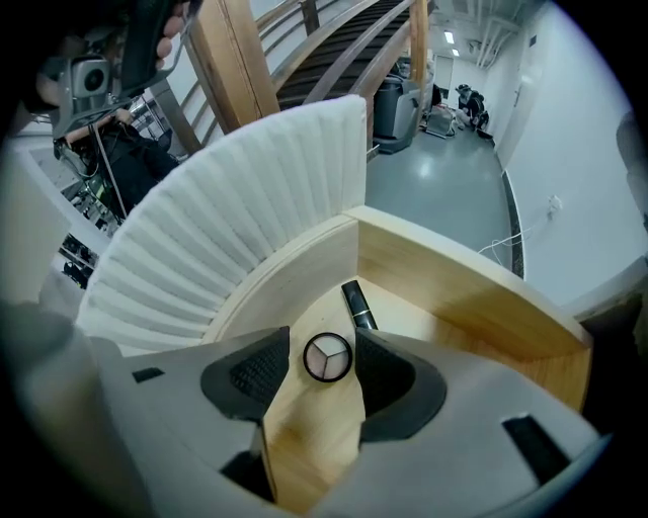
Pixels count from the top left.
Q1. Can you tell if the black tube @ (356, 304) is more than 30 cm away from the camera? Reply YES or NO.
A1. NO

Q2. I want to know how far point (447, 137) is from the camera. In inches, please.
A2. 56.9 in

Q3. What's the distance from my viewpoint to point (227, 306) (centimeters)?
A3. 8.7 cm

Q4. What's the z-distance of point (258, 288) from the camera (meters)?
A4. 0.095 m

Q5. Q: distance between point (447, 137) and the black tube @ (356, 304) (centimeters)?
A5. 270.0 cm

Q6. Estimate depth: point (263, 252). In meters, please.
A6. 0.095 m

